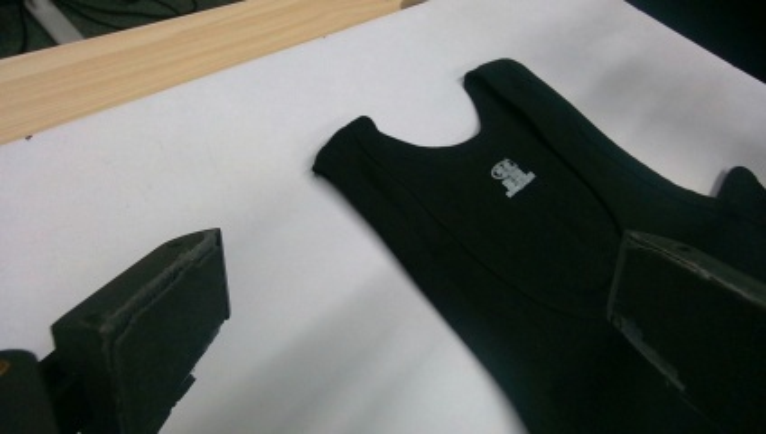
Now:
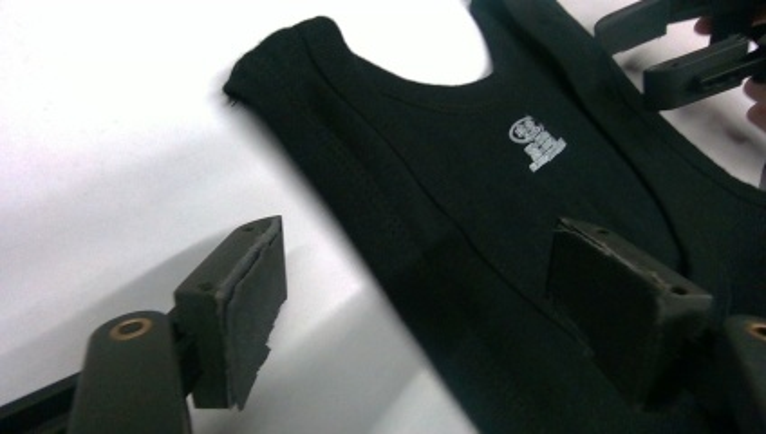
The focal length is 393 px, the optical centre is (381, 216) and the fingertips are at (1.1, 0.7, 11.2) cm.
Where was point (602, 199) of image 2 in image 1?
[562, 212]
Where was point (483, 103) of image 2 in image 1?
[472, 155]
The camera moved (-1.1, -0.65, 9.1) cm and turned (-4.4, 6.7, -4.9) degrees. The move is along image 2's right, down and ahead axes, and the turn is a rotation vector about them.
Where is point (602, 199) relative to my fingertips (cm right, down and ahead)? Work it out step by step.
Match in image 1: (562, 212)
Lens distortion: small
With the camera's turn undone = (562, 212) rotated by (4.4, -6.7, 4.9) degrees = (510, 196)
Disparity in x = 510 - 602 = -92 px
Pixels from centre = 510 - 381 = 129 px
Depth = (focal length * move right - pixels from centre * move ahead) / disparity = (393 * (-1.1) - 129 * 9.1) / (-92) = (-432.3 - 1173.9) / (-92) = -1606.2 / (-92) = 17.5 cm
Right of the camera = (x - centre x) * depth / focal length = (602 - 381) * 17.5 / 393 = 9.8 cm
Down from the camera = (y - centre y) * depth / focal length = (199 - 216) * 17.5 / 393 = -0.8 cm
From the fingertips = (right, down, depth) - fingertips = (9.8, -0.8, 17.5) - (1.1, 0.7, 11.2) = (8.7, -1.5, 6.3) cm
Between the fingers? no
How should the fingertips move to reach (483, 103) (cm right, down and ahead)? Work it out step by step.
Match in image 1: (472, 155)
Lens distortion: small
With the camera's turn undone = (472, 155) rotated by (4.4, -6.7, 4.9) degrees = (432, 131)
Disparity in x = 432 - 483 = -51 px
Pixels from centre = 432 - 381 = 51 px
Depth = (focal length * move right - pixels from centre * move ahead) / disparity = (393 * (-1.1) - 51 * 9.1) / (-51) = (-432.3 - 464.1) / (-51) = -896.4 / (-51) = 17.6 cm
Right of the camera = (x - centre x) * depth / focal length = (483 - 381) * 17.6 / 393 = 4.6 cm
Down from the camera = (y - centre y) * depth / focal length = (103 - 216) * 17.6 / 393 = -5.1 cm
From the fingertips = (right, down, depth) - fingertips = (4.6, -5.1, 17.6) - (1.1, 0.7, 11.2) = (3.5, -5.8, 6.4) cm
Between the fingers? no
